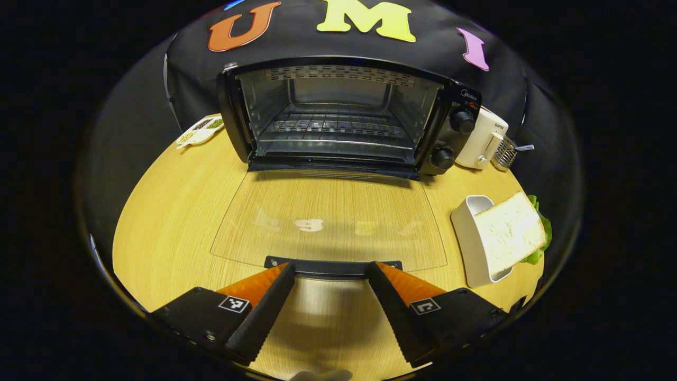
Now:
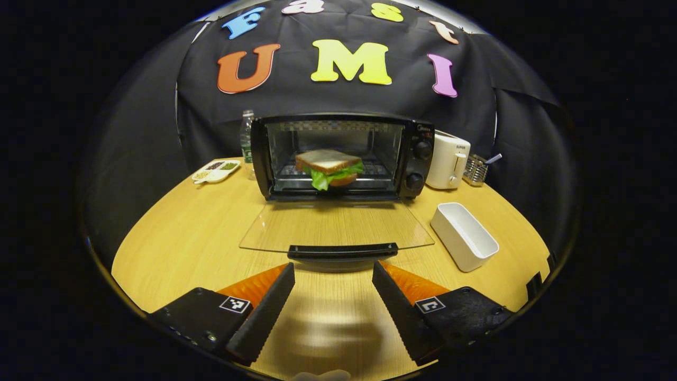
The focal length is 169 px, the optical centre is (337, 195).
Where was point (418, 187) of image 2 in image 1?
[446, 166]
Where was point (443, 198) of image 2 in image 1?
[467, 179]
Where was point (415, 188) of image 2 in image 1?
[442, 167]
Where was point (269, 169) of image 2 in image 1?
[246, 129]
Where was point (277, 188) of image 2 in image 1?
[260, 153]
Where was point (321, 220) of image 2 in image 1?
[314, 197]
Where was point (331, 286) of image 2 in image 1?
[317, 293]
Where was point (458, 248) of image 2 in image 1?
[475, 259]
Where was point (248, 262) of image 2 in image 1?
[224, 254]
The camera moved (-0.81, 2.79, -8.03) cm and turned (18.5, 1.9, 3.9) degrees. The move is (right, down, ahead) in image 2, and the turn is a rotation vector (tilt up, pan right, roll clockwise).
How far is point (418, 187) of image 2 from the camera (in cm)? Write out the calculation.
In image 1: (446, 166)
Lens distortion: too large to triangulate
Depth ≈ 29.9 cm
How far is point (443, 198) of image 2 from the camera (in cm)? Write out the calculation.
In image 1: (467, 179)
Lens distortion: too large to triangulate
Depth ≈ 35.5 cm
